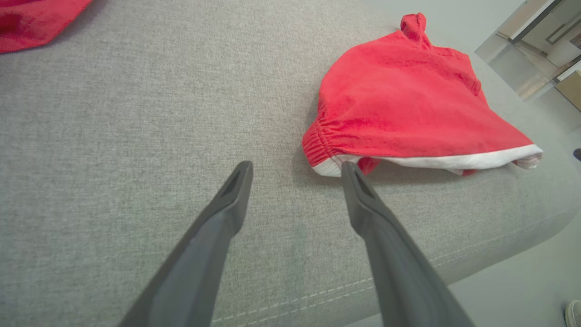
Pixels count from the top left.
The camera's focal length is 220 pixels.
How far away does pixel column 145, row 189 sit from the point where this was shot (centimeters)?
12.1 cm
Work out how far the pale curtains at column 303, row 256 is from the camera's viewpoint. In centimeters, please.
not found
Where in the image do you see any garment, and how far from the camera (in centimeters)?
column 408, row 100, 17.7 cm
